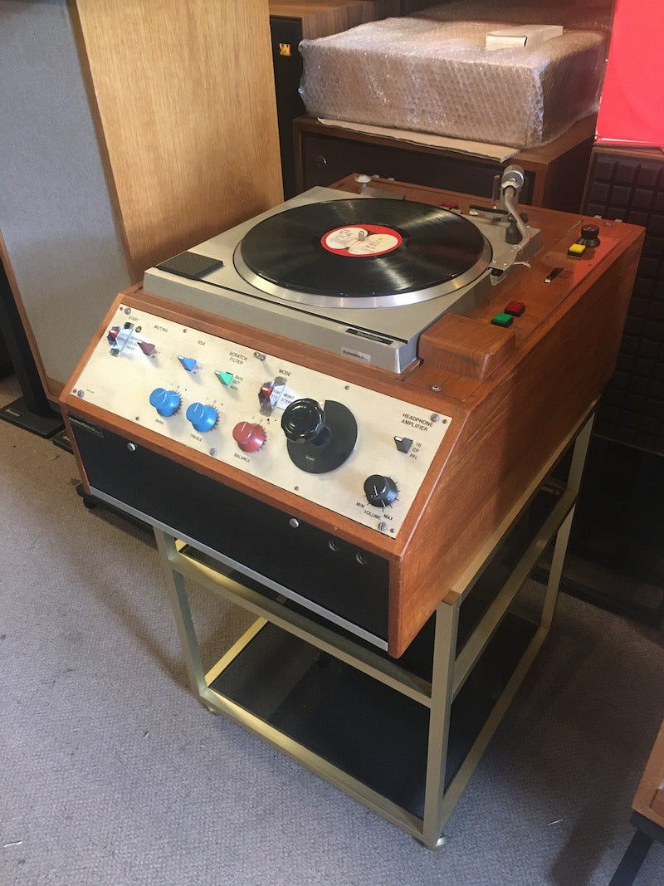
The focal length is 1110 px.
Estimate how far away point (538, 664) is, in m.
1.88
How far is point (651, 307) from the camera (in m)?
1.68
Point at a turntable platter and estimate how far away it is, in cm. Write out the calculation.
Position in the image: (362, 253)
Endpoints: (235, 255), (490, 250)
Apparent size = sqrt((490 - 235)^2 + (255 - 250)^2) = 255 px
Real size: about 32.1 cm
Distance from the camera = focal length * real size / apparent size = 1110 * 32.1 / 255 = 139.7 cm
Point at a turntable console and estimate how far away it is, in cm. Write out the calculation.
Position in the image: (354, 391)
Endpoints: (84, 479), (628, 293)
Apparent size = sqrt((628 - 84)^2 + (479 - 293)^2) = 575 px
Real size: about 69.1 cm
Distance from the camera = focal length * real size / apparent size = 1110 * 69.1 / 575 = 133.4 cm
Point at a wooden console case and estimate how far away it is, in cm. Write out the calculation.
Position in the image: (461, 385)
Endpoints: (84, 474), (628, 296)
Apparent size = sqrt((628 - 84)^2 + (474 - 296)^2) = 572 px
Real size: about 67.6 cm
Distance from the camera = focal length * real size / apparent size = 1110 * 67.6 / 572 = 131.2 cm
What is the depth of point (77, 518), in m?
2.25
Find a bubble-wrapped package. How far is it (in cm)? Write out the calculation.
Position in the image: (454, 80)
Endpoints: (303, 73), (600, 86)
Apparent size = sqrt((600 - 303)^2 + (86 - 73)^2) = 297 px
Real size: about 49.8 cm
Distance from the camera = focal length * real size / apparent size = 1110 * 49.8 / 297 = 186.1 cm
